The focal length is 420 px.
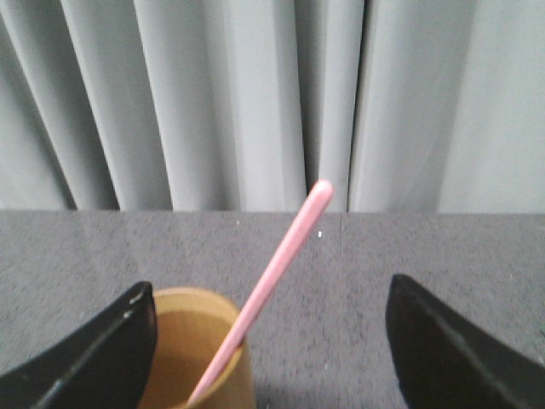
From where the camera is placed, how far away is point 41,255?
0.512 meters

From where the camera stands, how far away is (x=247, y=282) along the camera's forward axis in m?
0.434

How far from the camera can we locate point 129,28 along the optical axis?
0.504 metres

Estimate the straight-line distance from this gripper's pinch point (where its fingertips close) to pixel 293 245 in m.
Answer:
0.051

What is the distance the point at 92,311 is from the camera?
16.38 inches

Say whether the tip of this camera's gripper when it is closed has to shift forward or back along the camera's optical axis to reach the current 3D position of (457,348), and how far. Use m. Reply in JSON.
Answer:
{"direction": "back", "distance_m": 0.039}

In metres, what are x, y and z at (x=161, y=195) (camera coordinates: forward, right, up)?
(0.614, -0.158, -0.001)

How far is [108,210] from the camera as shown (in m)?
0.594

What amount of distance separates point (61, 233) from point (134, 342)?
0.514 meters

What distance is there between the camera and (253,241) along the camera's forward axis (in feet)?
1.632

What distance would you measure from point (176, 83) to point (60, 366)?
46.6 cm

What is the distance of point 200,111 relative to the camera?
53.3 cm

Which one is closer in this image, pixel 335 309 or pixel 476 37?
pixel 335 309

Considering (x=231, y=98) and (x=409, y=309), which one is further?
(x=231, y=98)

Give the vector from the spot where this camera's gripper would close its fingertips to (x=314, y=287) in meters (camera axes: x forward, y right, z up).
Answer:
(0.304, 0.042, -0.061)

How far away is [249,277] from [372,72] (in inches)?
10.03

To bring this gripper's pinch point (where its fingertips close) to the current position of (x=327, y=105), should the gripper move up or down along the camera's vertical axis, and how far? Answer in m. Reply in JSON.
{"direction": "up", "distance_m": 0.133}

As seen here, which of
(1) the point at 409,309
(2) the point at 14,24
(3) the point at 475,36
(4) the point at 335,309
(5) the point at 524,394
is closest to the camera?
(5) the point at 524,394

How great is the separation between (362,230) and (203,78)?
267 mm

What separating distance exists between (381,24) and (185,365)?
36.4 cm

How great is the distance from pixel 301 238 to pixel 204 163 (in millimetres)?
420

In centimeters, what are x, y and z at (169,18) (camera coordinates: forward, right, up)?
(46.9, -11.2, 19.5)

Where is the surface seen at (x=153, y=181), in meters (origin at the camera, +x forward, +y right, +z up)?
(0.604, -0.167, 0.019)

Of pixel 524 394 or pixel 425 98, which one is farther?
pixel 425 98

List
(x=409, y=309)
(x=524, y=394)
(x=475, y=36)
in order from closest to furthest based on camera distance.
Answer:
1. (x=524, y=394)
2. (x=409, y=309)
3. (x=475, y=36)

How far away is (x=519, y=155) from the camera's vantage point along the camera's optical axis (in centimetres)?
48.5

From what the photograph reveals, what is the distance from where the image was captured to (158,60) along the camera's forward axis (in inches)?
19.10
